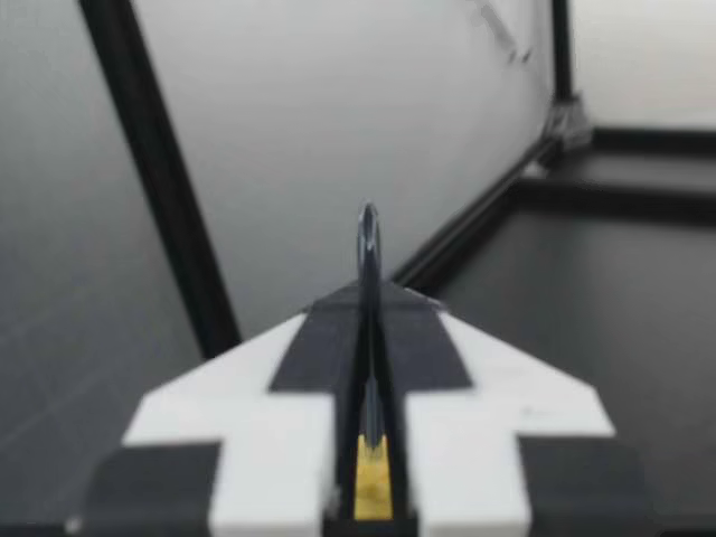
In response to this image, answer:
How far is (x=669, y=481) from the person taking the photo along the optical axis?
379 mm

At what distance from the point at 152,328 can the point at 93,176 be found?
9.2 cm

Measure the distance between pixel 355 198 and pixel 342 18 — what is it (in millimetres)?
129

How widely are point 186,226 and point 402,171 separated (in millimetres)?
248

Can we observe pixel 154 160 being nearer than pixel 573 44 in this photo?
Yes

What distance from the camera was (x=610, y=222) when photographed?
66.4 cm

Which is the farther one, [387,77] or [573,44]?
[573,44]

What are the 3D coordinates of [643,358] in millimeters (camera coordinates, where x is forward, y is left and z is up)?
(476, -176, -62)

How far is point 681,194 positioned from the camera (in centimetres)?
66.4

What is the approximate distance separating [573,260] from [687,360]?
0.16m

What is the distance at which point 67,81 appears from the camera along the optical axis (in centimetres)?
33.3

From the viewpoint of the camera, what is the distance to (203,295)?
40.2 cm

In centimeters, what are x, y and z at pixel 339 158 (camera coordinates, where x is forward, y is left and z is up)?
(51.5, 2.9, 7.7)

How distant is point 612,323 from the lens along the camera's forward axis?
517 mm

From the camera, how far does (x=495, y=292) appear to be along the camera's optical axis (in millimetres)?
585

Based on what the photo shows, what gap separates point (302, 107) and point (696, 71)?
577mm

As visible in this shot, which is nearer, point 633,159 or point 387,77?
point 387,77

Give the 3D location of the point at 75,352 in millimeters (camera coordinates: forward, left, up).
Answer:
(358, 153, -44)

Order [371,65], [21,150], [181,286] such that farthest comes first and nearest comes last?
[371,65] > [181,286] > [21,150]

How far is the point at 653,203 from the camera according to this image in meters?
0.68

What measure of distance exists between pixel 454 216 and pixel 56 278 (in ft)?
1.36

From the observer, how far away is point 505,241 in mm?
666

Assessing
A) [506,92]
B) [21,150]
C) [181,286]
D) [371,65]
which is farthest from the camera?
[506,92]
